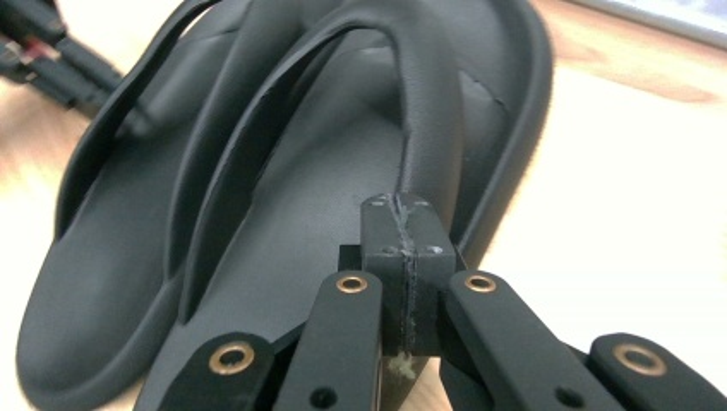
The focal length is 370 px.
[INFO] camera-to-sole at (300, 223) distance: 182 mm.
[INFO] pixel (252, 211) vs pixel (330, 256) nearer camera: Pixel (330, 256).
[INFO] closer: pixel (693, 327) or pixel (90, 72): Pixel (693, 327).
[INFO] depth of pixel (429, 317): 83 mm.
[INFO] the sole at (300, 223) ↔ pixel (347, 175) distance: 33 mm.
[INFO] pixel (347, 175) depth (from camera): 183 mm.
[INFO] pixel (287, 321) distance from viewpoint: 163 mm.
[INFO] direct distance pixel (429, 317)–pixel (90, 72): 226 mm.
